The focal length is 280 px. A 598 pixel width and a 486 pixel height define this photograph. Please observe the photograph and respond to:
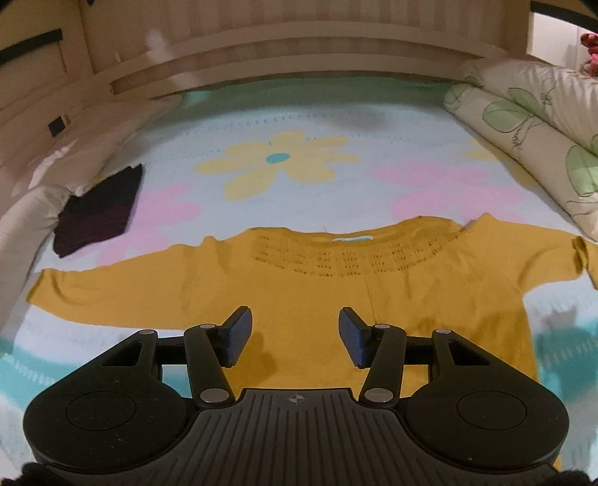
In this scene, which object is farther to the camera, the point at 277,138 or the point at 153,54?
the point at 153,54

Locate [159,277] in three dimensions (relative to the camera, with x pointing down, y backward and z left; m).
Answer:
(0.033, -0.339, 0.184)

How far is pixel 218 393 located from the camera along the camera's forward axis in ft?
0.203

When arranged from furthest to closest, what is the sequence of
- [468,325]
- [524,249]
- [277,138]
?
[277,138] → [524,249] → [468,325]

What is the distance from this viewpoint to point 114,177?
0.532m

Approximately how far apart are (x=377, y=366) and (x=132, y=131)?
939mm

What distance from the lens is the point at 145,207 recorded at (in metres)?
0.458

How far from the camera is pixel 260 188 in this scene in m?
0.457

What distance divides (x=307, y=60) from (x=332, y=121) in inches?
15.72

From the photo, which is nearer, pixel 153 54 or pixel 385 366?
pixel 385 366

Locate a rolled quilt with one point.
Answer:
(531, 123)

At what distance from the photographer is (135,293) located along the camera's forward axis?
0.323m

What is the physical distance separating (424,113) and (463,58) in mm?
431

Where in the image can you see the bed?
(299, 123)

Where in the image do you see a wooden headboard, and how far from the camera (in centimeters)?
(299, 41), 75.7 centimeters

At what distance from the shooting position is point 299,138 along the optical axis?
573 millimetres

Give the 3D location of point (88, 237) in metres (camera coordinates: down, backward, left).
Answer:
(-0.028, -0.405, 0.381)

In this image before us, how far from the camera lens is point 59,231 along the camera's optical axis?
1.360 feet

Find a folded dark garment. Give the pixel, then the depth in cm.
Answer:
(101, 213), 44.4 cm

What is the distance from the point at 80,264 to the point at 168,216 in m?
0.187

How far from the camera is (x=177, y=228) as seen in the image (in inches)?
15.99
